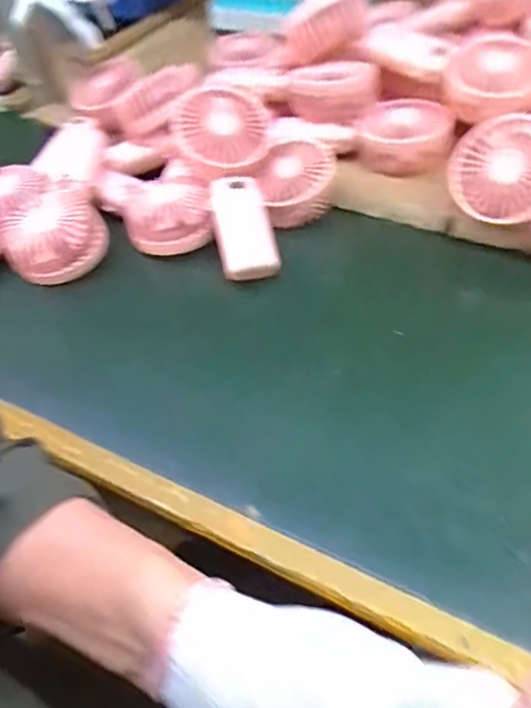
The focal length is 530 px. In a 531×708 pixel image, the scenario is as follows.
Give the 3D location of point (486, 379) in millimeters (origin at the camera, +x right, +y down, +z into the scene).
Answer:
(163, 19, 394)

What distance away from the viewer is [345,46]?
565 mm

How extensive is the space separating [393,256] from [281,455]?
0.213 metres

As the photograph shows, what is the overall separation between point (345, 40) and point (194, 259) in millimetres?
291

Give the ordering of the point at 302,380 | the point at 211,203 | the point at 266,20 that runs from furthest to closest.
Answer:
the point at 266,20, the point at 211,203, the point at 302,380

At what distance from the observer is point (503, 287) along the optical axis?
1.502ft

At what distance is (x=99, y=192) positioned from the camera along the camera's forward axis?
55.0cm

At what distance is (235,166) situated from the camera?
0.472 meters

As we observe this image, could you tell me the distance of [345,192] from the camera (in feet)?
1.656

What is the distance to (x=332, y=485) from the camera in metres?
0.362

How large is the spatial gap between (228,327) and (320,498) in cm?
18.4

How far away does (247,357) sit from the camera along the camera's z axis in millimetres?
459

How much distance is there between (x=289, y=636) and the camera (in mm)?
197

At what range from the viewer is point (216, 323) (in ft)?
1.590

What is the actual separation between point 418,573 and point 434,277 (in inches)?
10.16

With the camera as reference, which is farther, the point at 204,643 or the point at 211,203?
the point at 211,203

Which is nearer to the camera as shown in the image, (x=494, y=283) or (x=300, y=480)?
(x=300, y=480)

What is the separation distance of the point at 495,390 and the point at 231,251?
0.241 m

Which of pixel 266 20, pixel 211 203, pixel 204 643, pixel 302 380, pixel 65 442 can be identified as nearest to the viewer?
pixel 204 643

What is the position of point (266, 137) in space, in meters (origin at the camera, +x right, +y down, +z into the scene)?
(0.001, -0.199, 0.492)

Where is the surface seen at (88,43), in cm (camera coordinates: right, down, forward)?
(-24.6, -43.1, 73.9)

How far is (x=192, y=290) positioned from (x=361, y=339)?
17.4 centimetres
